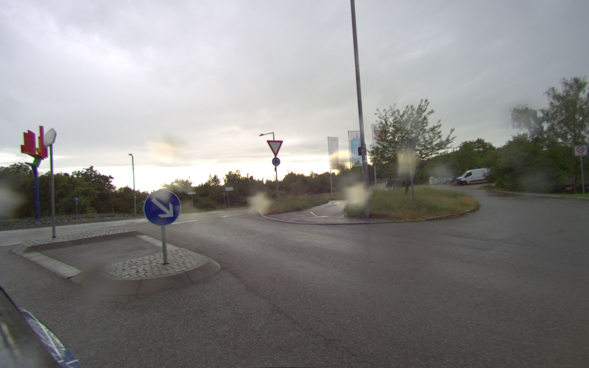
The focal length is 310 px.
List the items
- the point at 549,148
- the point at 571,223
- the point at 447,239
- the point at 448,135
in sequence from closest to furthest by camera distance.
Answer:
1. the point at 447,239
2. the point at 571,223
3. the point at 448,135
4. the point at 549,148

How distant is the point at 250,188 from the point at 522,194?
47981 mm

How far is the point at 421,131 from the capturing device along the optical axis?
23.4 m

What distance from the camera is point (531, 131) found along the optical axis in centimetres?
3815

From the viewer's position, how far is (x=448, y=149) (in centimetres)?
2116

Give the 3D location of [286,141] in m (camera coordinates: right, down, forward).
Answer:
(-0.17, -1.82, 13.98)

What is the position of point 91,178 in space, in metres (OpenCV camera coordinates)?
(-32.39, -0.75, 49.96)

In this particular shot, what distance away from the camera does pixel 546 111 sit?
125 feet

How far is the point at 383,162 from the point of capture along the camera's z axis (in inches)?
891

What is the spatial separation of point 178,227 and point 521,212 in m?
12.9

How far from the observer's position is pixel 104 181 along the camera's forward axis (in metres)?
50.6

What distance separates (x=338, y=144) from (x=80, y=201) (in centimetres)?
3618

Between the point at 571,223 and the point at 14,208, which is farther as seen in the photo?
the point at 14,208

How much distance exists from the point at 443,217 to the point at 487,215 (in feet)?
7.11

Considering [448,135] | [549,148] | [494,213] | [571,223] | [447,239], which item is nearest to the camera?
[447,239]

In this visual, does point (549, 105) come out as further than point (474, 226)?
Yes

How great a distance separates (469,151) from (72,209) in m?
63.7

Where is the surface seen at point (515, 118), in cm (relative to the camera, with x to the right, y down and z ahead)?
(2827, -780, 3830)

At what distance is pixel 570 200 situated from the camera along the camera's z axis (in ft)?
61.4

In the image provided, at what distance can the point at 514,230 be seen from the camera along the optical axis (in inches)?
310

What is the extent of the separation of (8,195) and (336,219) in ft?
176

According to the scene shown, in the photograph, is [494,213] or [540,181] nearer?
[494,213]

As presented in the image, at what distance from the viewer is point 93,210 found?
44383mm
